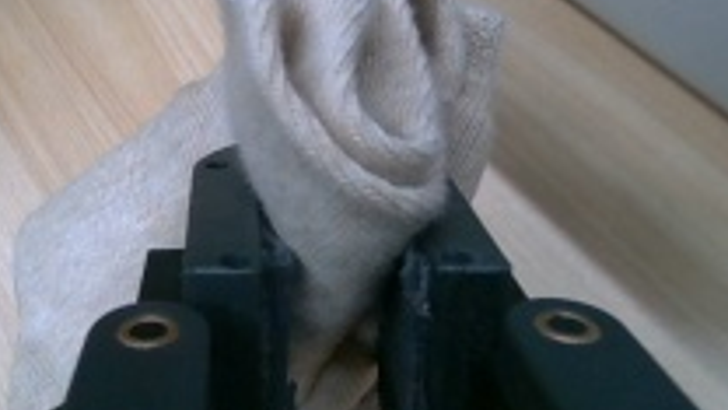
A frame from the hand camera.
How far is the rolled beige sock at column 348, row 155 from pixel column 635, row 183?
=> 122 mm
Let me check the distance from pixel column 684, row 40 to pixel column 663, row 334.
=> 62 mm
I'd like the distance from the camera to the rolled beige sock at column 348, row 155.
=> 75 mm
How far from the camera would you say pixel column 29, row 68 is?
=> 216 mm
whether pixel column 635, row 183 is farther from the viewer than pixel column 309, row 152
=> Yes
